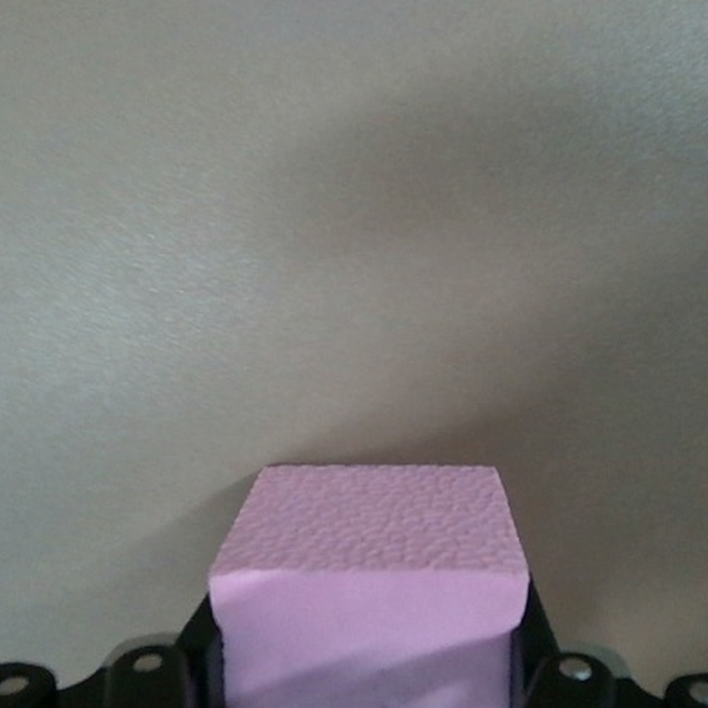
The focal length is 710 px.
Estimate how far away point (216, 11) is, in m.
0.161
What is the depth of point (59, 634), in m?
0.183
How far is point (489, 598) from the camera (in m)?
0.122
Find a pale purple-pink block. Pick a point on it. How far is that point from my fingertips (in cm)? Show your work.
Where the fingertips would meet: pixel (377, 622), depth ~ 16.4 cm
Pale purple-pink block: pixel (369, 585), depth ~ 12.1 cm
Forward = object depth - fingertip depth = 12.1 - 16.4 = -4.3 cm
Right of the fingertips ~ 0.1 cm
Down from the fingertips ~ -2.3 cm
Distance = sqrt(forward**2 + right**2 + down**2) = sqrt((-4.3)**2 + 0.1**2 + (-2.3)**2) = 4.9 cm
